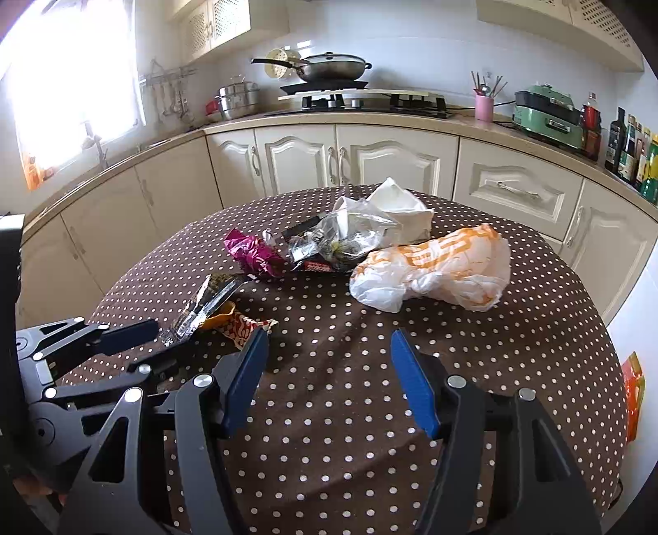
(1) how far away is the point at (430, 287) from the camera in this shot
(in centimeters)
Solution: Roughly 15.8 centimeters from the viewpoint.
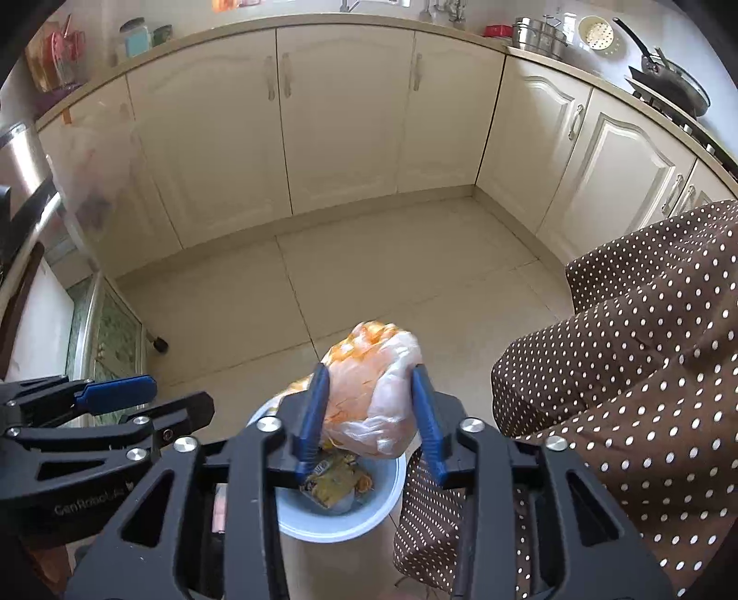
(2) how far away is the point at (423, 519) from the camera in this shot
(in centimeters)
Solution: Roughly 24.1 centimeters from the viewpoint.
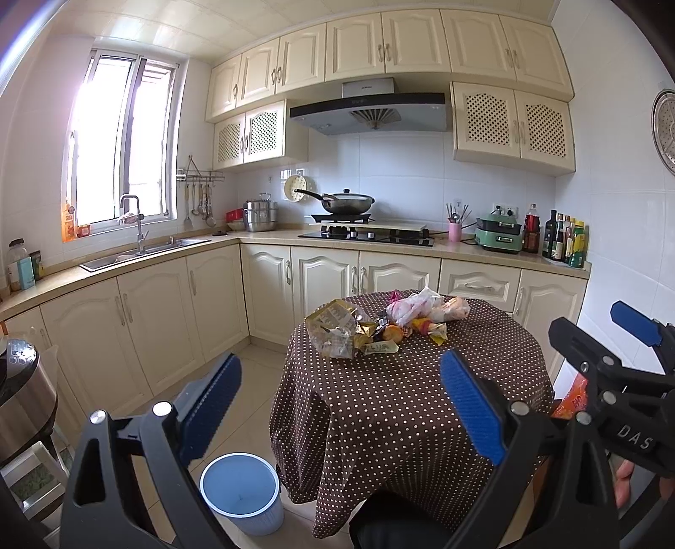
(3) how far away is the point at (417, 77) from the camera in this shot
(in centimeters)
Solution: Roughly 108.9 centimeters from the viewpoint.
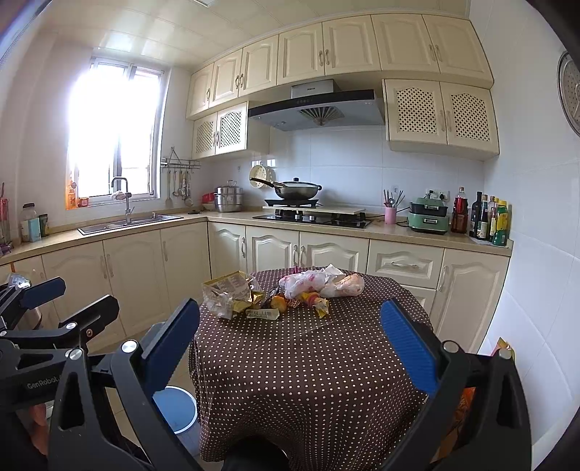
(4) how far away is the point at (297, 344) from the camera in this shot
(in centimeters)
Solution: Roughly 38.4 centimeters from the viewpoint.
